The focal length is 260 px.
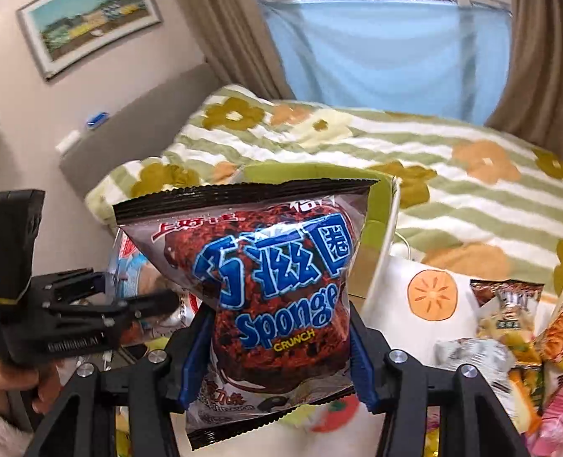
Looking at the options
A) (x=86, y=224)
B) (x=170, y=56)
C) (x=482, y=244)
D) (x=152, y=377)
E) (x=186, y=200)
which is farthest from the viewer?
(x=170, y=56)

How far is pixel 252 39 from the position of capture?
113.2 cm

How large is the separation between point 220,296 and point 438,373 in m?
0.080

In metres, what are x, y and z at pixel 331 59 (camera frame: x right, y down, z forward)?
(0.284, -0.962, 1.201)

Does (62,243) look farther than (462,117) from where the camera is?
No

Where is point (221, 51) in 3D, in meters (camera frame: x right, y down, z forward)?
(-0.347, -1.061, 1.232)

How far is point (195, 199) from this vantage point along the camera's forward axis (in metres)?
0.095

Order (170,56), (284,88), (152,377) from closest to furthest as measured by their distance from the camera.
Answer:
(152,377), (170,56), (284,88)

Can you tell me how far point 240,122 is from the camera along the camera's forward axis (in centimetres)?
112.3

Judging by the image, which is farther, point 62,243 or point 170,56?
point 170,56

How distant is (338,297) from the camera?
0.293 feet

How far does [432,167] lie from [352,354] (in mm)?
848

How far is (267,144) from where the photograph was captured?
1062 millimetres

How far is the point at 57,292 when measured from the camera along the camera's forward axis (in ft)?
0.484

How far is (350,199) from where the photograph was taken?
0.103 metres

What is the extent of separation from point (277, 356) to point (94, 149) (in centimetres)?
124.1

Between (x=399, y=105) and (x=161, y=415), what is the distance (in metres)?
1.549

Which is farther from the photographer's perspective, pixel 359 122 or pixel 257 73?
pixel 257 73

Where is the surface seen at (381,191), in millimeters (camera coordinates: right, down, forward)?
(136, -51, 328)

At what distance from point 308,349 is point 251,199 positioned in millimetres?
60

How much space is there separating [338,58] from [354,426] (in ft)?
5.048

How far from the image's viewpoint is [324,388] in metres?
0.090

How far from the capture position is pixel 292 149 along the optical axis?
3.331 ft
